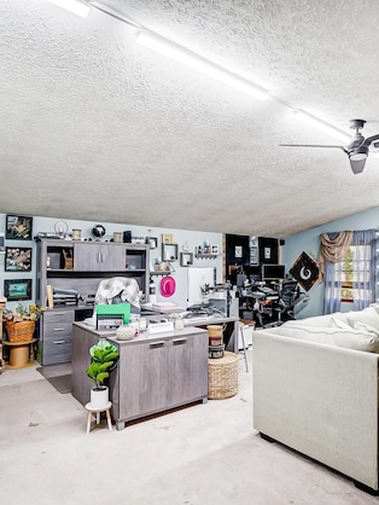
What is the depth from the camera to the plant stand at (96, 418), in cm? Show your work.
Edges: (89, 402), (89, 433)
Physical span parallel to the image plane ≈ 25.0 cm
Span in the image = 433 − 402 = 31 px
Focal length ≈ 360 px
Depth = focal length × physical span / span in the image = 360 × 25.0 / 31 = 290.3 cm
